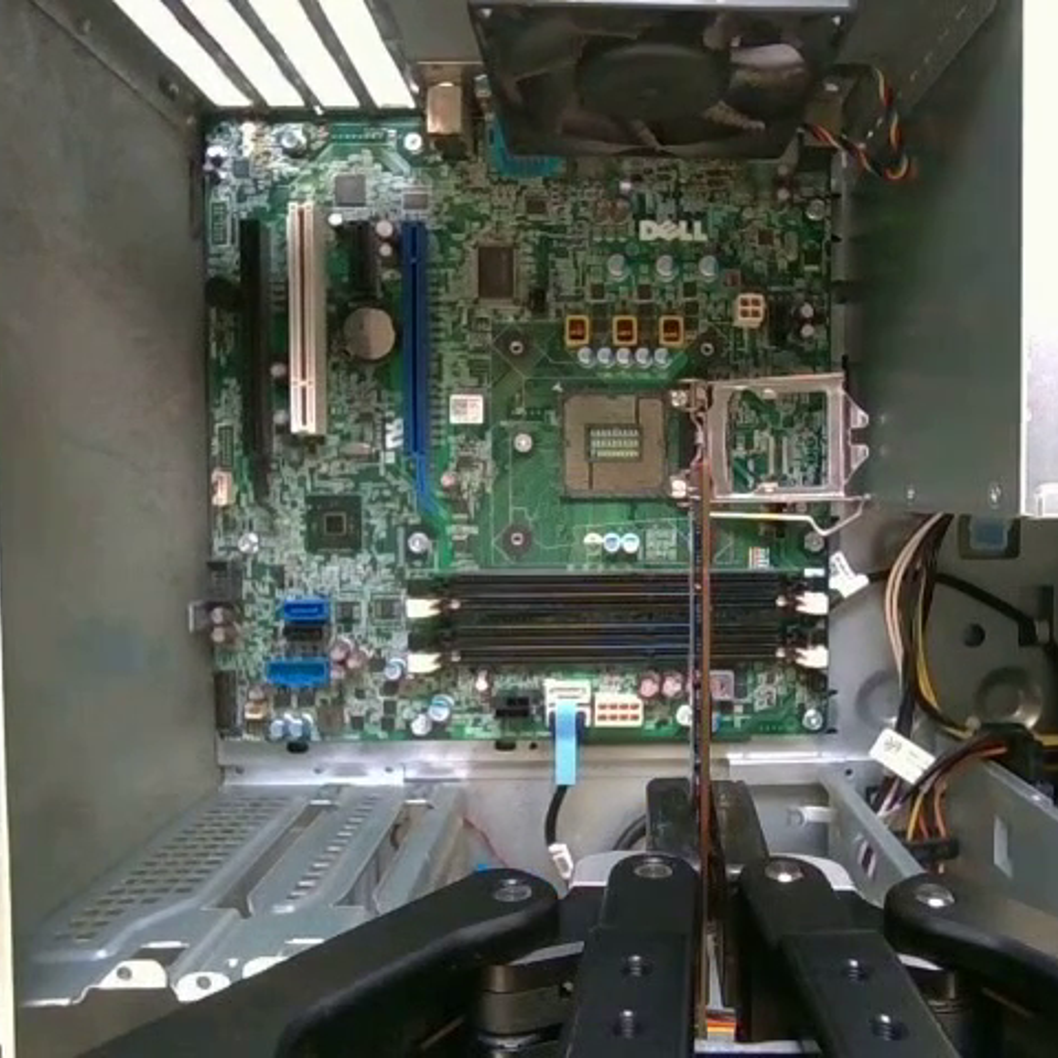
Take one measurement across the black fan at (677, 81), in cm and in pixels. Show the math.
Actual span ≈ 8.9 cm
Edges: (489, 79), (813, 83)
Span in the image = sqrt((813 - 489)^2 + (83 - 79)^2) = 324 px
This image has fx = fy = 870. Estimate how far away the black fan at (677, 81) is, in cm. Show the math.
Depth = focal length * actual span / span in the image = 870 * 8.9 / 324 = 23.9 cm
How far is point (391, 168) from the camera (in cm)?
33.7
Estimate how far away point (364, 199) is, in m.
0.336
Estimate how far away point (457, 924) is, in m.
0.101
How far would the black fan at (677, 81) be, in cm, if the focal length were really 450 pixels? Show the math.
Depth = focal length * actual span / span in the image = 450 * 8.9 / 324 = 12.4 cm
